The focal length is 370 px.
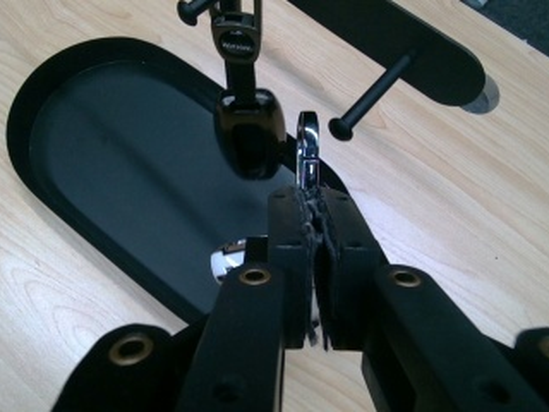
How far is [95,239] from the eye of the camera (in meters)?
0.287

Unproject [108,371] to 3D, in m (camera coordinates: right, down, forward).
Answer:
(-0.024, 0.024, 0.054)

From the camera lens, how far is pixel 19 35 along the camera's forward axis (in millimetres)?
336

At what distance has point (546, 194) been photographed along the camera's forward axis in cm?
32.2

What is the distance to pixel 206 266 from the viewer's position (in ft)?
0.939

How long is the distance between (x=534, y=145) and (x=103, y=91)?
38.7 cm

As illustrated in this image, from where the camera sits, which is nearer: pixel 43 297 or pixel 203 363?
pixel 203 363

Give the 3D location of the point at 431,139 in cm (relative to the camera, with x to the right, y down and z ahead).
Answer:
(14.0, -5.9, 33.0)

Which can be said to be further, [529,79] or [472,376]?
[529,79]

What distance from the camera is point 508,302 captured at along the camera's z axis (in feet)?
0.960

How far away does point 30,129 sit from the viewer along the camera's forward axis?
30.8 centimetres

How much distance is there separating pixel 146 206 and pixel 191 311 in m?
0.090

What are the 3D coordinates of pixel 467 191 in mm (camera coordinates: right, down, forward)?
(166, -13, 318)

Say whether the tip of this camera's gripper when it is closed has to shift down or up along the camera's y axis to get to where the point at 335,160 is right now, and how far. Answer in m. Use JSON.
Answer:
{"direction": "up", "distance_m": 0.045}

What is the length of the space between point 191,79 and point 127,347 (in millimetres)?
296

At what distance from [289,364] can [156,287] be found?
0.113 meters

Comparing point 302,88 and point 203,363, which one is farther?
point 302,88

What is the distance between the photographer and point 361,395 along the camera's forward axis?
268 millimetres

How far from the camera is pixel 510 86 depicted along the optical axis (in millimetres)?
351

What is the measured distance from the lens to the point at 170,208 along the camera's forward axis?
297 mm

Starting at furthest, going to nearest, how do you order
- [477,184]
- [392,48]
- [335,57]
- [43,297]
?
[335,57], [477,184], [43,297], [392,48]

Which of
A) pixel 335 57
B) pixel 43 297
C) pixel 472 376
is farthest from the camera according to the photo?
pixel 335 57

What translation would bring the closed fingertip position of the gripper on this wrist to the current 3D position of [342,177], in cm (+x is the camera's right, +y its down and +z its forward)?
(4.8, -3.0, 20.4)

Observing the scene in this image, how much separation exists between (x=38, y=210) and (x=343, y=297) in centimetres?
29.5

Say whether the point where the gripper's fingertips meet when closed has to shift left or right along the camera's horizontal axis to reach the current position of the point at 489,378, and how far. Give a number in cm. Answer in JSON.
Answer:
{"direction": "right", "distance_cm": 1.9}

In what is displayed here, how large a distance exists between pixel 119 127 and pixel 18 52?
122mm

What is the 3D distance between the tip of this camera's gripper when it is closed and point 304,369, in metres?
0.195
